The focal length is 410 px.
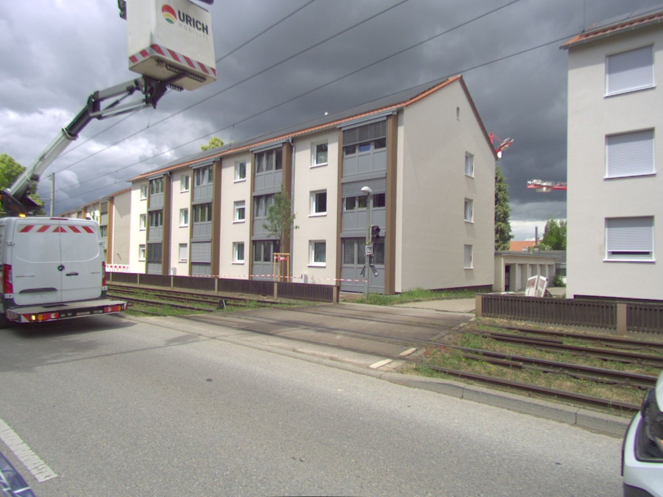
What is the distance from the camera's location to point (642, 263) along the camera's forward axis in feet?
43.0

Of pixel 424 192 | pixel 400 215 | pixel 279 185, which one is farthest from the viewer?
pixel 279 185

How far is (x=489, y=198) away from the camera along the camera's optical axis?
87.7 ft

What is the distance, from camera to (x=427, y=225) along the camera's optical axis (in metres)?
20.4

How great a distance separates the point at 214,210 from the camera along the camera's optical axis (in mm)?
27688

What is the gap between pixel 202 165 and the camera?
93.9 feet

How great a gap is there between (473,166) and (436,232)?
6242mm

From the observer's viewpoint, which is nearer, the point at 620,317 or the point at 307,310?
the point at 620,317

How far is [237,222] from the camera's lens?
26656mm

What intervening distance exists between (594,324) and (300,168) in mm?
16799

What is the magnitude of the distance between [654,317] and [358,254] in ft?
40.9

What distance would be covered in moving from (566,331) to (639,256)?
254 inches

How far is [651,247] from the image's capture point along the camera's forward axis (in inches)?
518

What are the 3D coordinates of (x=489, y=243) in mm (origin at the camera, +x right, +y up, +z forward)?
(10055, 325, 26668)

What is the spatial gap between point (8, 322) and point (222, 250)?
19.5 meters

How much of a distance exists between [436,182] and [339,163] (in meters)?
5.09

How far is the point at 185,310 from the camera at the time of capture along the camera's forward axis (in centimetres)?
1262

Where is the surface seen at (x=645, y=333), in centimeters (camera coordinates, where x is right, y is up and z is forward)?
(629, -165, 853)

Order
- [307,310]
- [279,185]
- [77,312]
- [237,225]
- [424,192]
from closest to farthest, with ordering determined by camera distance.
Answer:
[77,312]
[307,310]
[424,192]
[279,185]
[237,225]

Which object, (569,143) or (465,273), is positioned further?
(465,273)

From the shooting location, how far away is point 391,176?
18.6m

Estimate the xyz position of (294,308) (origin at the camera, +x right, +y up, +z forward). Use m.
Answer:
(-1.10, -1.72, 12.16)

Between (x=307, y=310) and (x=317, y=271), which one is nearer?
(x=307, y=310)
